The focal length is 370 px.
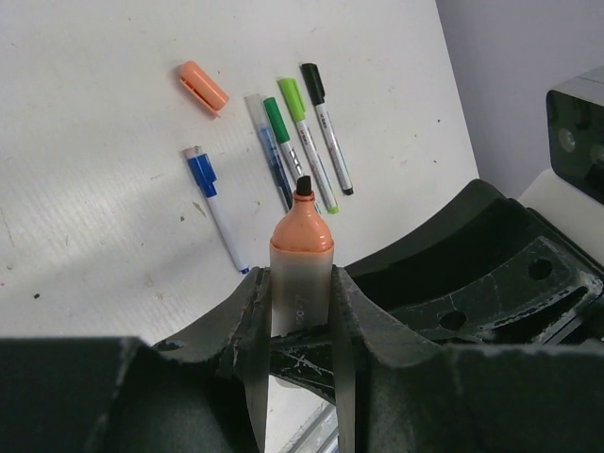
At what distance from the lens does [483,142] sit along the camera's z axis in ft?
2.072

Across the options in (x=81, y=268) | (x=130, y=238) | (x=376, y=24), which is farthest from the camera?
(x=376, y=24)

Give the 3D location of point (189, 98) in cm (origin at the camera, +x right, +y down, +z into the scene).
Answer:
(-9.0, -10.4, 29.1)

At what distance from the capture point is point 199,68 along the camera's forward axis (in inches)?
10.94

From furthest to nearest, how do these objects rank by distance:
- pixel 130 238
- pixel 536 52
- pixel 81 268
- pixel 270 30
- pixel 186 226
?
1. pixel 536 52
2. pixel 270 30
3. pixel 186 226
4. pixel 130 238
5. pixel 81 268

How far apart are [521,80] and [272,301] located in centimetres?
59.8

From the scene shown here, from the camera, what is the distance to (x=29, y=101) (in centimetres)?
22.4

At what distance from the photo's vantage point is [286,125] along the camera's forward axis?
35.5cm

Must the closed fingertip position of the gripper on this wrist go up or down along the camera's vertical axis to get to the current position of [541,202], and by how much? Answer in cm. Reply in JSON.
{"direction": "up", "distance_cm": 3.0}

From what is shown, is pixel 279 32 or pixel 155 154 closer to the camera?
pixel 155 154

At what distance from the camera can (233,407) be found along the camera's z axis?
0.065 m

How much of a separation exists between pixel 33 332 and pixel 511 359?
26.8 centimetres

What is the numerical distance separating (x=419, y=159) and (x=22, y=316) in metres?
0.460

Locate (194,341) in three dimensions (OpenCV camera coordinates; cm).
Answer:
(-2.2, 2.3, 7.6)

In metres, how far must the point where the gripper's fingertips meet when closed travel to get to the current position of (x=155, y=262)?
0.163

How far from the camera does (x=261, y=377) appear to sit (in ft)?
0.335

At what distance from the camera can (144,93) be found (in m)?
0.269

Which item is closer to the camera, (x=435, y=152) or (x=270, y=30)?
(x=270, y=30)

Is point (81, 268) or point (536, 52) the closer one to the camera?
point (81, 268)

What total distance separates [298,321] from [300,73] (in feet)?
0.977

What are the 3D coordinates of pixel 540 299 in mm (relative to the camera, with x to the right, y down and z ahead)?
(77, 22, 118)

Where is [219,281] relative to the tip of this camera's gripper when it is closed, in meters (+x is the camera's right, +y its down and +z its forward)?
(-0.068, 0.024, 0.155)

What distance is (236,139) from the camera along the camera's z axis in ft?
1.046

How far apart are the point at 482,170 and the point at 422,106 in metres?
0.218

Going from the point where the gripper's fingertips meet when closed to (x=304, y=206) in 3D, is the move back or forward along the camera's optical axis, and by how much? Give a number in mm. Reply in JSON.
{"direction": "back", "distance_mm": 21}

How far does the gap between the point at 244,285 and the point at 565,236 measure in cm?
13.0

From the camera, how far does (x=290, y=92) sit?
34.9cm
